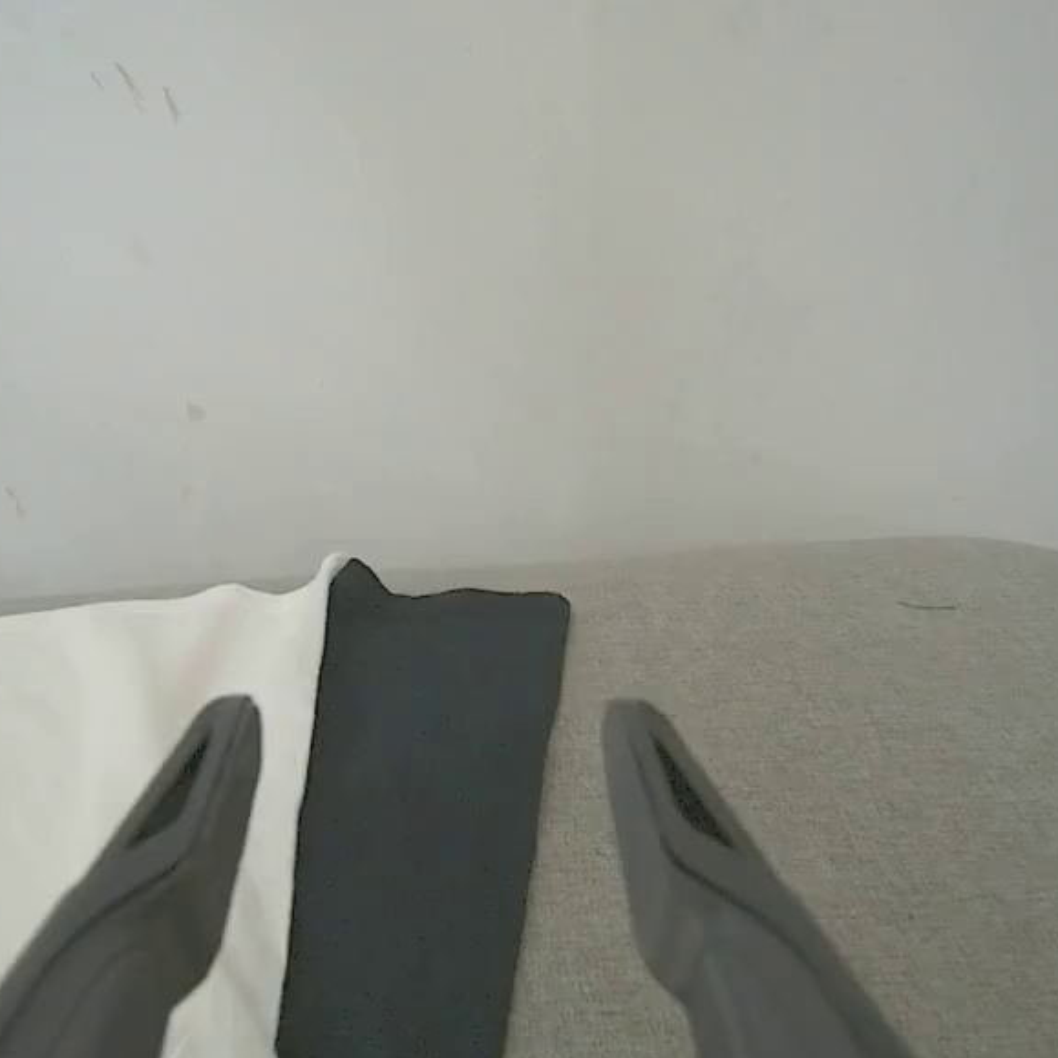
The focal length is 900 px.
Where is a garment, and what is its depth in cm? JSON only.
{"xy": [444, 664], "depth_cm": 32.9}
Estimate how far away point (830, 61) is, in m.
0.407
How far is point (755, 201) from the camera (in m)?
0.442
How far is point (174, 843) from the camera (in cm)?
8.5
